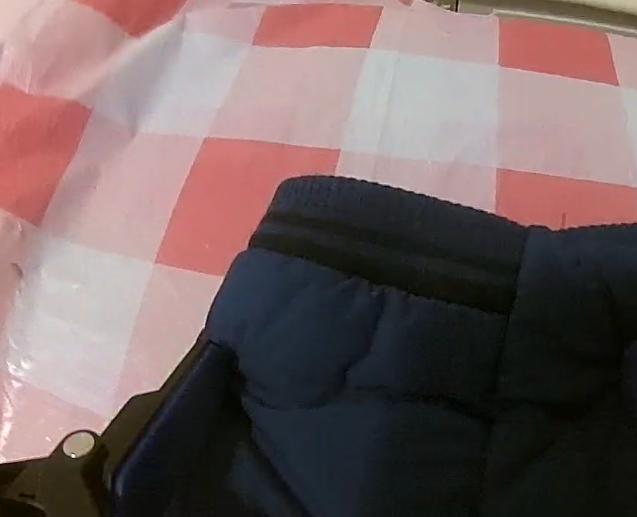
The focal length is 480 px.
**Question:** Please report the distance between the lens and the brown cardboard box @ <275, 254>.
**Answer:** I can't answer that: there isn't a brown cardboard box in the photo.

**Question:** What is the Euclidean distance between the navy padded jacket @ <504, 398> and pixel <396, 137>?
**Answer:** 10.6 cm

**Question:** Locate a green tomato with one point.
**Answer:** I don't see a green tomato.

**Question:** At what distance from the camera does pixel <172, 269> appear?
**Answer:** 16.0 cm

